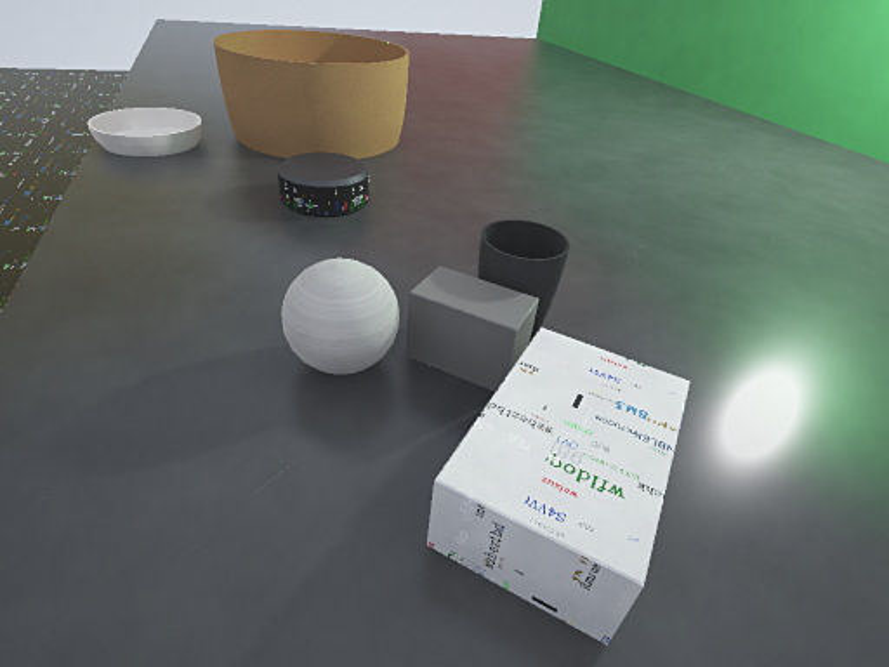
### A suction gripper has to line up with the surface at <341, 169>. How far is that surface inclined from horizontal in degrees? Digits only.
0

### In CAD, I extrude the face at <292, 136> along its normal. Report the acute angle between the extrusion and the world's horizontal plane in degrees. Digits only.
8

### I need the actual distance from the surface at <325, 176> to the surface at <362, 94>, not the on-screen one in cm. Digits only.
15.6

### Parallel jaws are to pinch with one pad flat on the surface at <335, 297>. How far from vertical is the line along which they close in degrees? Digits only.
38

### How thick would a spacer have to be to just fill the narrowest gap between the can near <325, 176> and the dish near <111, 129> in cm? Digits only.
15.7

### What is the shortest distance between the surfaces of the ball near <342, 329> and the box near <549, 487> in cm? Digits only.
7.2

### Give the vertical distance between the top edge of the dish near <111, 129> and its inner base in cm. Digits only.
2.1

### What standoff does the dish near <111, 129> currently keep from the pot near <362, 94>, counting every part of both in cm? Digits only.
3.1

